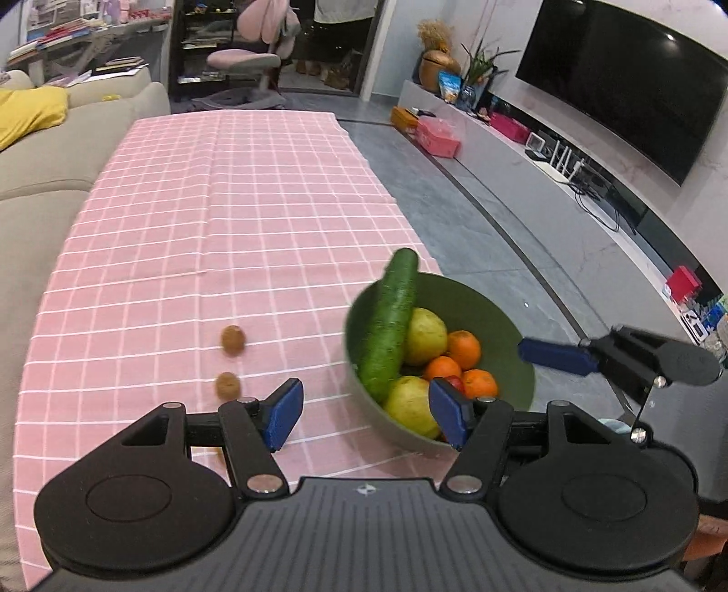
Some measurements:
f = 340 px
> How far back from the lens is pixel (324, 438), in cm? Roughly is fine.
30 cm.
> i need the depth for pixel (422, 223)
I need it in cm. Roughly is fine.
135 cm.
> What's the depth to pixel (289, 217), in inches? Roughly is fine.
20 in.
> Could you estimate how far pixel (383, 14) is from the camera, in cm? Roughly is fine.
202 cm.
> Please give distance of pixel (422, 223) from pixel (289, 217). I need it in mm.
933 mm.
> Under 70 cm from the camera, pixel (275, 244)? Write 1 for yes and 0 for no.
1
